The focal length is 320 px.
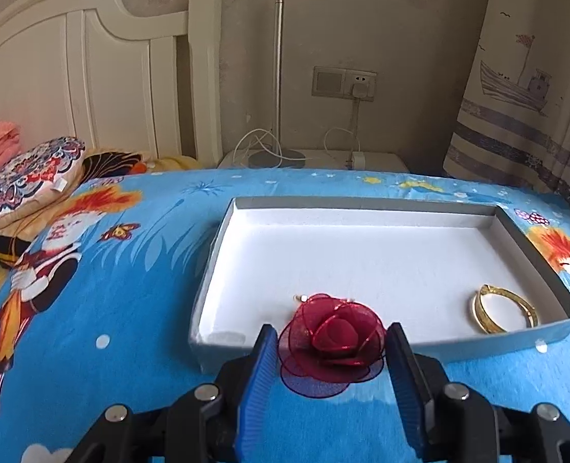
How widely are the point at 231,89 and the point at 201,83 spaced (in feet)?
0.338

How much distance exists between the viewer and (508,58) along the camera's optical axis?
18.16 inches

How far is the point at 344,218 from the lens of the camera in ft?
1.024

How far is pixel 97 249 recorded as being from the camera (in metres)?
0.291

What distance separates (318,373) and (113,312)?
0.651ft

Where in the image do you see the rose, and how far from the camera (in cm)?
(330,346), 10.5 cm

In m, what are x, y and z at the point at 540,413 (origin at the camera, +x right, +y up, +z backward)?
(0.060, -0.043, -0.047)

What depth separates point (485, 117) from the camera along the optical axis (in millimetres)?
549

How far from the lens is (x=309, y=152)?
887mm

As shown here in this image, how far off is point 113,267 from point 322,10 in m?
0.808

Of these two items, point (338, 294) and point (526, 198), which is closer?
point (338, 294)

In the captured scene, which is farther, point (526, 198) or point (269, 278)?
point (526, 198)

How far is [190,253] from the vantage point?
285 mm

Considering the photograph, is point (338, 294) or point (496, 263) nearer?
point (338, 294)

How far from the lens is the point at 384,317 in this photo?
217 millimetres

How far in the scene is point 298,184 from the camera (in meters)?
0.381

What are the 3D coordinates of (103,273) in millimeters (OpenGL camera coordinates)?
(-174, -36, -262)

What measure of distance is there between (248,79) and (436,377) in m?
0.901
